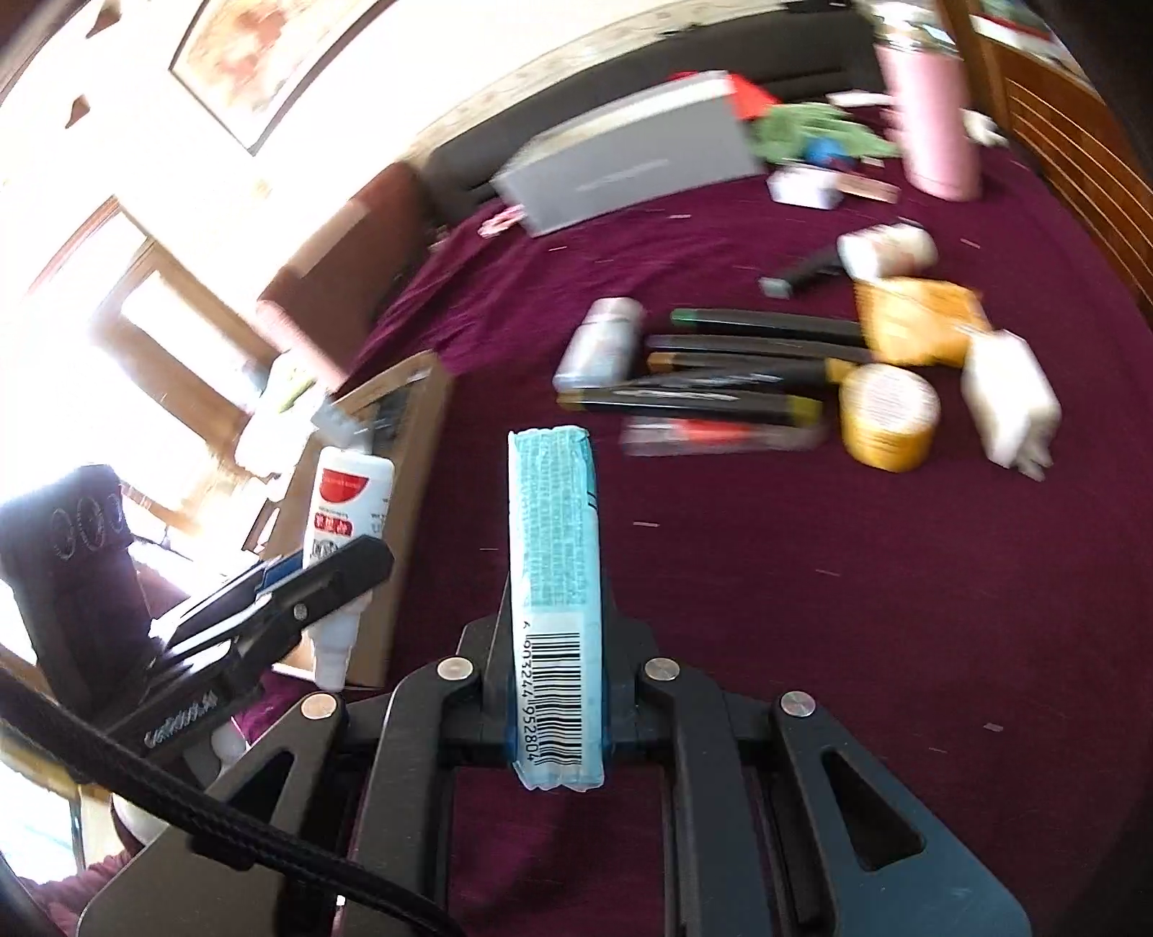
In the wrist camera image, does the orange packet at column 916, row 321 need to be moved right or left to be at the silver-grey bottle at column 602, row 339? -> Left
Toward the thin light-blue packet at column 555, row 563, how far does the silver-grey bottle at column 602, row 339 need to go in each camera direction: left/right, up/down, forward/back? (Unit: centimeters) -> Left: 3.1 centimetres, down: 10.5 centimetres and back: 20.0 centimetres
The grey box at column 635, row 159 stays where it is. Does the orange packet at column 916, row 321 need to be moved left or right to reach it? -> Left
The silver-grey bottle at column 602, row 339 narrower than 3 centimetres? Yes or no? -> No
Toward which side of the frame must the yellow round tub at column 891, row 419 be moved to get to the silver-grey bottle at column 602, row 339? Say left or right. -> Left
